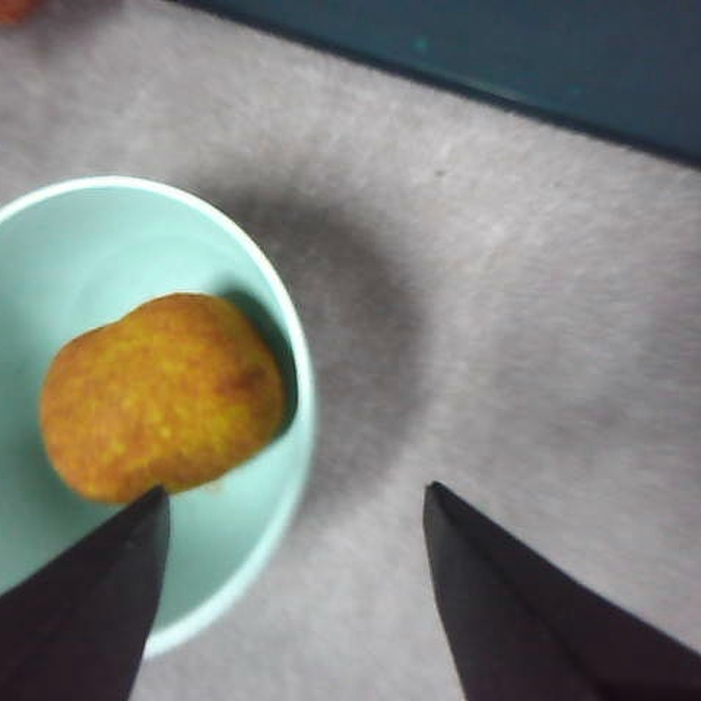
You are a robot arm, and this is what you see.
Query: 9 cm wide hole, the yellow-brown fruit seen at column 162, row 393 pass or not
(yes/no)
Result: yes
